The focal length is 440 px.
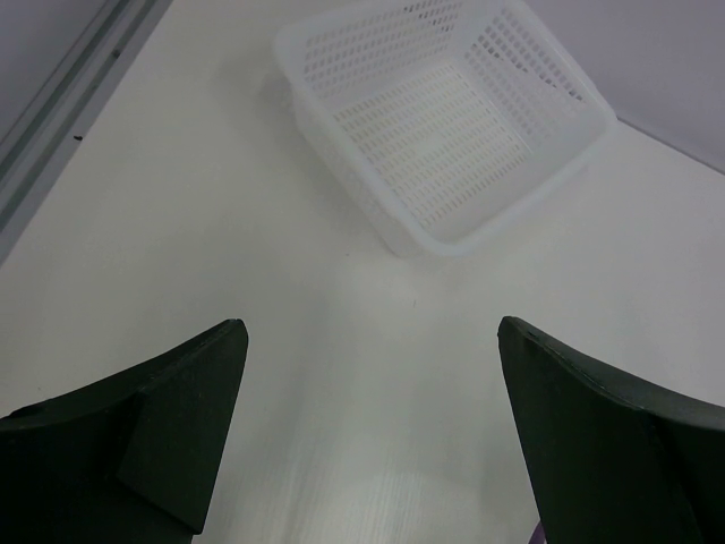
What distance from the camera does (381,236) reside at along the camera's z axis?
46.7 centimetres

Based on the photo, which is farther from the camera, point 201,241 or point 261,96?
point 261,96

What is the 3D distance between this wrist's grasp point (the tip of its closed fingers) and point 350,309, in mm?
285

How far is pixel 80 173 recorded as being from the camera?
39.3 centimetres

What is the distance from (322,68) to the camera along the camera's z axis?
45.8cm

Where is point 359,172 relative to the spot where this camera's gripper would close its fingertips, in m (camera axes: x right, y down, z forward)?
(-0.008, -0.103, 0.224)

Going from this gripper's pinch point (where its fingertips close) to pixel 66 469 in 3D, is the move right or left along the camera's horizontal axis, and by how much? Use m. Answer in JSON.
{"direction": "left", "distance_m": 0.045}

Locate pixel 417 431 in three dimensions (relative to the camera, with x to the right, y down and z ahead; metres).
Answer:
(0.046, 0.148, 0.413)

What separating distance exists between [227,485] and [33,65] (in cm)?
41.1

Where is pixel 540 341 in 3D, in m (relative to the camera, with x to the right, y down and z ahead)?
(0.046, 0.018, 0.117)

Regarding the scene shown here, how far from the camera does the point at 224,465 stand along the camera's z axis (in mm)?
350

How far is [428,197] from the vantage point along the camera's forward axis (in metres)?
0.51

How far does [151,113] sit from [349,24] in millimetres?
217

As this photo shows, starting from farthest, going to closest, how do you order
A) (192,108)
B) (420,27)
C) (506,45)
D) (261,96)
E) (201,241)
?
1. (506,45)
2. (420,27)
3. (261,96)
4. (192,108)
5. (201,241)

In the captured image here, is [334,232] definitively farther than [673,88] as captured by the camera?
No

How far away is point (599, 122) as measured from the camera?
1.727 feet

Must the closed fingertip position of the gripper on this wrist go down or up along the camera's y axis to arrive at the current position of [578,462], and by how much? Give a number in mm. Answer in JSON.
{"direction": "down", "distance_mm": 21}

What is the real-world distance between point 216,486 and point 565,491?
1.038 ft

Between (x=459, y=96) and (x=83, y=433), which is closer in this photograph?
(x=83, y=433)

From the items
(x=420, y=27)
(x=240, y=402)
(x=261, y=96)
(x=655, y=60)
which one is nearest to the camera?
(x=240, y=402)

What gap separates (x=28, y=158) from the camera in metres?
0.39

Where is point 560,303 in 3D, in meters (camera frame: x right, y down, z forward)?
(0.229, 0.036, 0.527)

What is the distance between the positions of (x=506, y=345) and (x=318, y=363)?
283 millimetres

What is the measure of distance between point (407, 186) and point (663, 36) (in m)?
0.43

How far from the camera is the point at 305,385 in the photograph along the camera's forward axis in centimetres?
39.3

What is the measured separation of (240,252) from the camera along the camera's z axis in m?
0.42

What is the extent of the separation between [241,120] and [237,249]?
0.491ft
